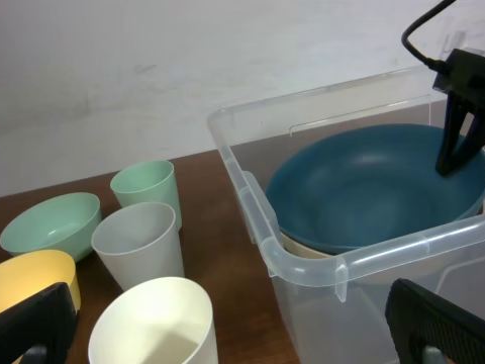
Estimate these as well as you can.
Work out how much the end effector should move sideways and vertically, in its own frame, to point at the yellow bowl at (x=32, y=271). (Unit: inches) Go 8.3 in to the left and 6.3 in down.
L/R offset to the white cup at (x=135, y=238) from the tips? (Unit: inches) About 3.9 in to the left.
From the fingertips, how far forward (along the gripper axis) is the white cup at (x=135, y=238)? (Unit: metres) Still 0.203 m.
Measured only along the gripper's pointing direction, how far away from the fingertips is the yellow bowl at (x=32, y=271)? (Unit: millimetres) 193 mm forward.
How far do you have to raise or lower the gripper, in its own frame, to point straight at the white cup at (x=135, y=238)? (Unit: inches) The up/down offset of the white cup at (x=135, y=238) from the tool axis, in the end effector's frame, is 4.9 in down.
